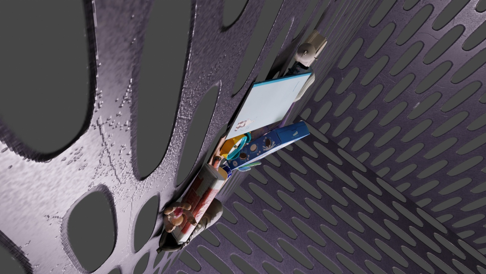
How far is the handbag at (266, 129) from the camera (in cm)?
119.8
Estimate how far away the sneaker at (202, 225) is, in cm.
105.6
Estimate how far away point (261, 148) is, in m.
1.165
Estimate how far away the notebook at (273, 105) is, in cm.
92.1
